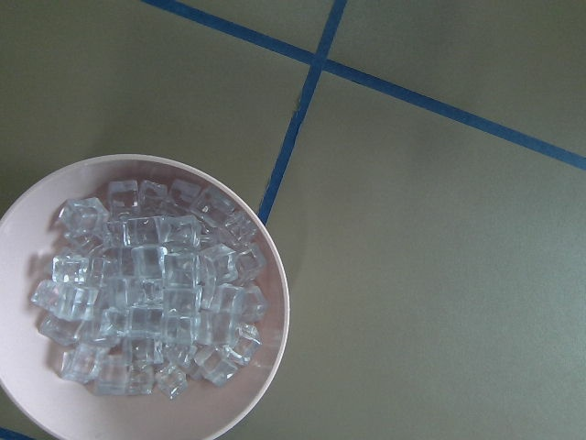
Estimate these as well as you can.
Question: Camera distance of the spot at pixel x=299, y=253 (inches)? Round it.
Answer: Roughly 15 inches.

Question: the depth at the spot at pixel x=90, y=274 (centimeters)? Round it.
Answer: Roughly 31 centimeters.

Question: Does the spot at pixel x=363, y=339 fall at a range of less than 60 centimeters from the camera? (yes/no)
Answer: Yes.

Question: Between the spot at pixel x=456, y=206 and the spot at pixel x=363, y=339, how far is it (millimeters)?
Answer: Roughly 144 millimeters.

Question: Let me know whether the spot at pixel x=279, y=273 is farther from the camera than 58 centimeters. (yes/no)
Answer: No.

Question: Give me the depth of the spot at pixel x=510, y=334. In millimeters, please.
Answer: Roughly 382 millimeters.

